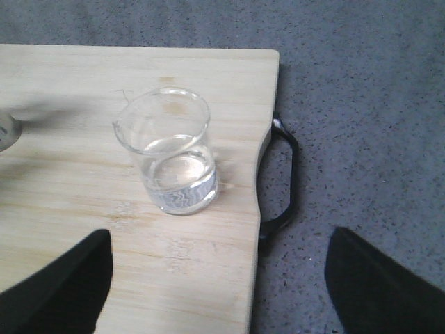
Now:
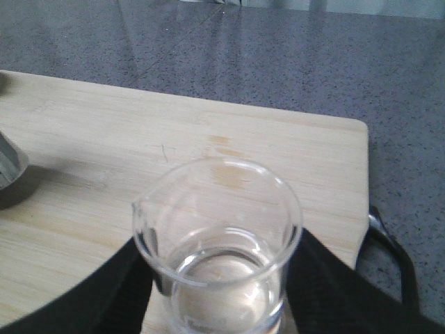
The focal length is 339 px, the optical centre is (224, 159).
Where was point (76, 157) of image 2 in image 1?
[57, 108]
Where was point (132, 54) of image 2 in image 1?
[85, 12]
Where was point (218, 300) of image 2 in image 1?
[160, 167]
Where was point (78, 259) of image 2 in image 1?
[76, 174]
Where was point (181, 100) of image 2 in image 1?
[133, 51]
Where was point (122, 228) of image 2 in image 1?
[105, 151]
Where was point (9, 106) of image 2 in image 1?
out of view
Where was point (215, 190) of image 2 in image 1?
[154, 110]
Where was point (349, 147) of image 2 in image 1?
[264, 72]
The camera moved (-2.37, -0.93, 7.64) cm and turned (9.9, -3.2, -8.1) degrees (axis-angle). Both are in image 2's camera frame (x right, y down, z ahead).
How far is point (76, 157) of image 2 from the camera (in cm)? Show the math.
In image 1: (57, 108)
Lens distortion: small
Corrected for the turn = (57, 108) rotated by (-9.9, 3.2, 8.1) degrees = (87, 147)
Parallax in x = 87 − 76 = 11 px
Pixels from centre = 87 − 224 = -137 px
Depth = (focal length × move right − pixels from centre × move ahead) ÷ parallax = (339 × (-2.37) − (-137) × 7.64) ÷ 11 = (-803.43 − (-1046.68)) ÷ 11 = 243.25 ÷ 11 = 22.1 cm
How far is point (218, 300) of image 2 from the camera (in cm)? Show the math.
In image 1: (160, 167)
Lens distortion: small
Corrected for the turn = (160, 167) rotated by (-9.9, 3.2, 8.1) degrees = (174, 218)
Parallax in y = 218 − 300 = -82 px
Pixels from centre = 218 − 159 = 59 px
Depth = (focal length × move down − pixels from centre × move ahead) ÷ parallax = (339 × (-0.93) − 59 × 7.64) ÷ (-82) = (-315.27 − 450.76) ÷ (-82) = -766.03 ÷ (-82) = 9.3 cm
